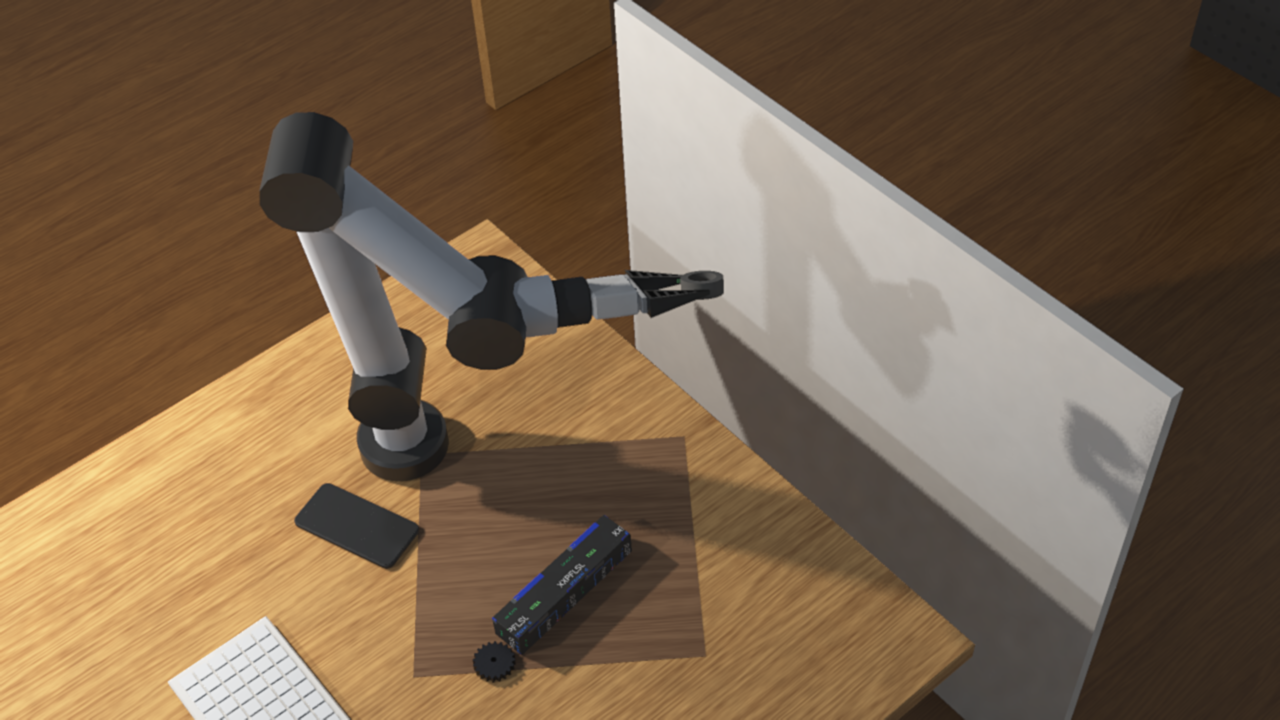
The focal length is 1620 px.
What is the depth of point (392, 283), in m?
2.234
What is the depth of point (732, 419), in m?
2.639
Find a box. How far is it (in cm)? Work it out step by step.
Position in the image: (562, 584)
Edge pixels: (503, 640), (621, 528)
Apparent size = sqrt((621 - 503)^2 + (640 - 528)^2) = 163 px
Real size: about 19.3 cm
Depth = focal length * real size / apparent size = 1620 * 19.3 / 163 = 191.8 cm
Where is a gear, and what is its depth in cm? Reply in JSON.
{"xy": [488, 664], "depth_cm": 182.9}
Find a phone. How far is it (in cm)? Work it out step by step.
Position in the image: (357, 525)
Edge pixels: (344, 549), (368, 501)
Apparent size = sqrt((368 - 344)^2 + (549 - 501)^2) = 54 px
Real size: about 6.8 cm
Depth = focal length * real size / apparent size = 1620 * 6.8 / 54 = 204.0 cm
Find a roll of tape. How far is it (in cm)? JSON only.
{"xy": [704, 282], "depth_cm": 179.4}
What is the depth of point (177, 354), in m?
3.109
